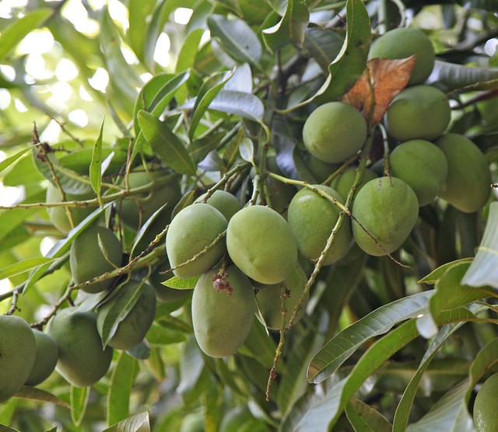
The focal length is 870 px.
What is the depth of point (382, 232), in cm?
84.6
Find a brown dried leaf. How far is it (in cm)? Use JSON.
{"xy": [380, 85], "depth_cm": 96.3}
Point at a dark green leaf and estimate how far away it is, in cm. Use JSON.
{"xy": [166, 144], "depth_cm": 94.5}
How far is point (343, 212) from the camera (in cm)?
84.4
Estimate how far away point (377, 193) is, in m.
0.85
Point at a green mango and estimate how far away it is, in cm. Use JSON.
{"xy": [222, 311], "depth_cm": 81.3}
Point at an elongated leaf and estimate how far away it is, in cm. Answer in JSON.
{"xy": [365, 333], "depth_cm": 84.4}
